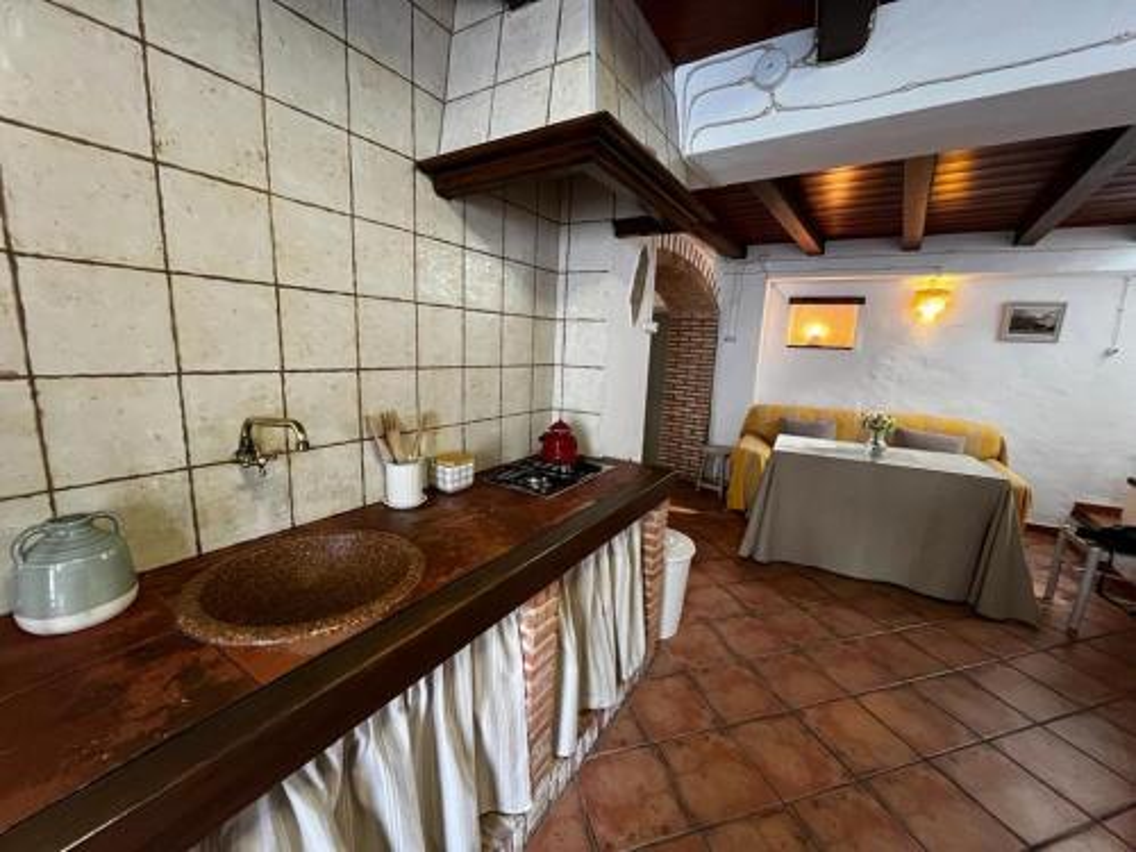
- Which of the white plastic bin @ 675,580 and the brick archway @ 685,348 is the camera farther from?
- The brick archway
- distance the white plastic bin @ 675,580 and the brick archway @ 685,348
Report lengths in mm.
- 2388mm
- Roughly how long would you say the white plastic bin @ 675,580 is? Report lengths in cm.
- 37.0cm
